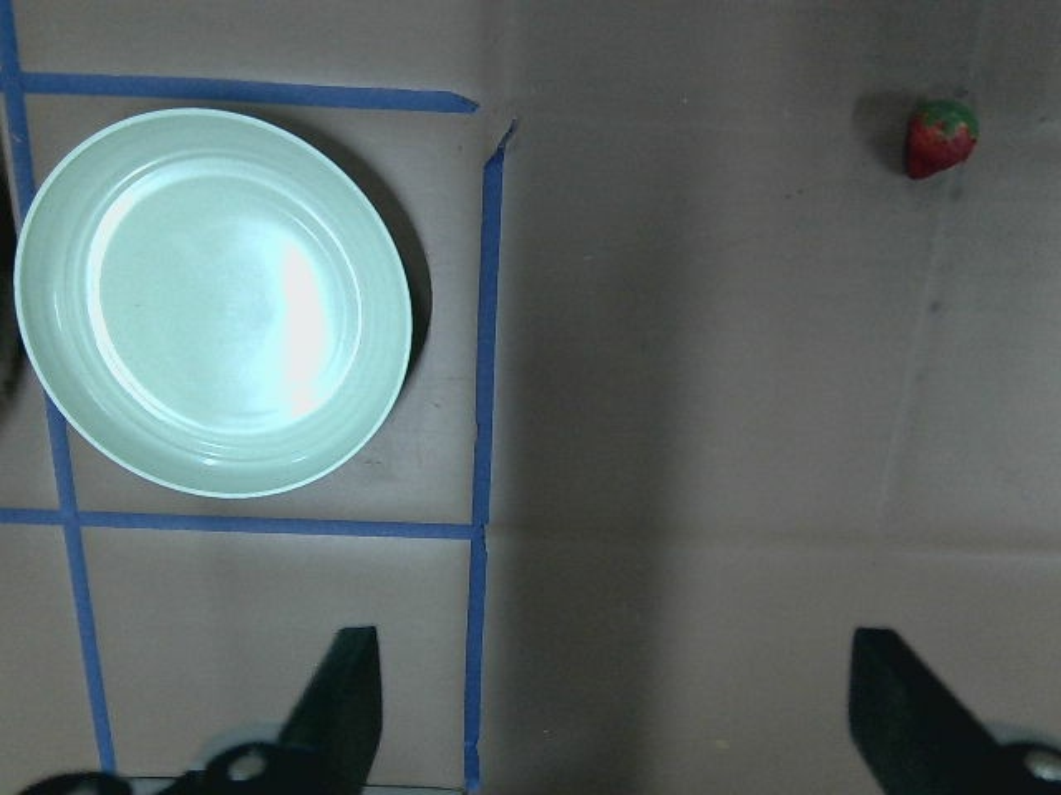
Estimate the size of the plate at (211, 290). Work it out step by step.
Physical size ≈ 19.8 cm
Edge pixels: (15, 303), (408, 303)
Size in pixels = 408 − 15 = 393 px
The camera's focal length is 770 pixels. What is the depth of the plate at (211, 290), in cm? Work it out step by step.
Depth = focal length × physical size / size in pixels = 770 × 19.8 / 393 = 38.8 cm
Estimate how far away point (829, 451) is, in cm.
44.7
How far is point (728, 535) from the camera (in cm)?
46.2
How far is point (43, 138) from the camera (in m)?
0.390
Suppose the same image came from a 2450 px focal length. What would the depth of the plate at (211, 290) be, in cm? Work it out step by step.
Depth = focal length × physical size / size in pixels = 2450 × 19.8 / 393 = 123.4 cm
